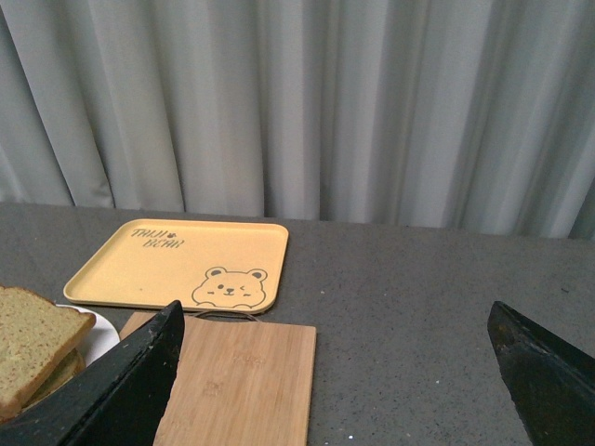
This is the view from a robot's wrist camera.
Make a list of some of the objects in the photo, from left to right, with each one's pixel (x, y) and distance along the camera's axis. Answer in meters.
bread slice: [36, 334], 0.373 m
white plate: [103, 336], 0.422 m
yellow tray: [146, 263], 0.591 m
wooden cutting board: [237, 383], 0.384 m
gray curtain: [471, 115], 0.600 m

